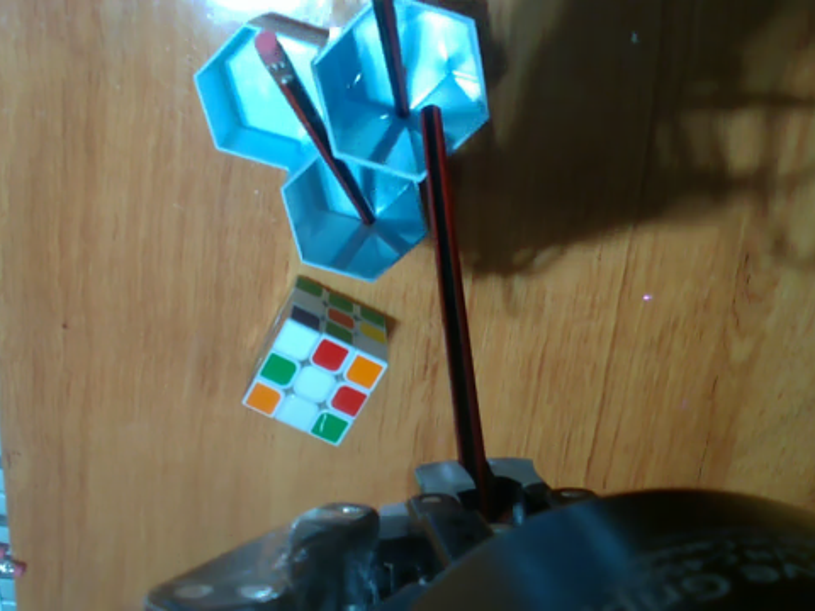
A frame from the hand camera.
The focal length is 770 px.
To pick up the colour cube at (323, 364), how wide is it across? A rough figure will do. Around 58mm.
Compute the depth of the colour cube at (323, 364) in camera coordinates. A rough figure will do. Around 375mm.
